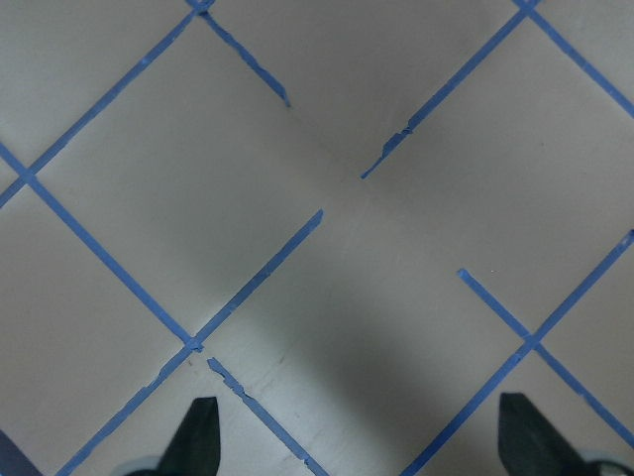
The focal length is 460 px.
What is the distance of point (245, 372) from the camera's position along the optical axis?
453 millimetres

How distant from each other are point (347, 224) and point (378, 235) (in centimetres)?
3.4

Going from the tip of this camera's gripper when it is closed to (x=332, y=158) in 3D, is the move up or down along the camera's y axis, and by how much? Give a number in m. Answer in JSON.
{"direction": "up", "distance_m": 0.139}

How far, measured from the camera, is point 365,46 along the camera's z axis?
47.3 cm

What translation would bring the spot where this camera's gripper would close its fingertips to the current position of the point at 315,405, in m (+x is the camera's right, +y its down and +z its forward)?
(-0.018, 0.107, 0.292)

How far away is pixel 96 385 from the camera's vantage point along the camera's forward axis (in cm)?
45.0

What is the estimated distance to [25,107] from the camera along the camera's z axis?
464 millimetres

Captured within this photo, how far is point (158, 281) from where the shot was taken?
0.46 metres

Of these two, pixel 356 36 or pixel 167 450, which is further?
pixel 356 36

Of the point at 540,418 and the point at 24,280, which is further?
the point at 24,280

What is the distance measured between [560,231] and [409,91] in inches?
8.24

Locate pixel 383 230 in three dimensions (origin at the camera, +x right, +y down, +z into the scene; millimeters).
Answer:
(63, -7, 463)

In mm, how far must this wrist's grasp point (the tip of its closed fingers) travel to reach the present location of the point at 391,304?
304

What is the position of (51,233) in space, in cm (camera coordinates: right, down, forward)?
(-27.1, -0.4, 45.8)

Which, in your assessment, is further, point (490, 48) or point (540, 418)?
point (490, 48)

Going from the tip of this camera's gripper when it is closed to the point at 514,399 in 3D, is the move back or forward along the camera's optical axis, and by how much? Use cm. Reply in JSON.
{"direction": "back", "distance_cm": 2.3}

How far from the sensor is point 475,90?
47.2 cm

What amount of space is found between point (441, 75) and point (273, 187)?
0.681 ft

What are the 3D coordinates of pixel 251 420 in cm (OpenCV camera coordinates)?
(-6.9, 18.1, 45.1)

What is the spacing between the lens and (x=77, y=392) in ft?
1.48

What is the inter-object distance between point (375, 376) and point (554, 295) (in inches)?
7.79

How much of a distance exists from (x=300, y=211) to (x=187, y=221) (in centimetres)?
11.4

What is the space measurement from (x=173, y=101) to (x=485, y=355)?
15.98 inches

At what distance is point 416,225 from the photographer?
46.4cm

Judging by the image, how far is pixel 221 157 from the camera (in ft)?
1.52
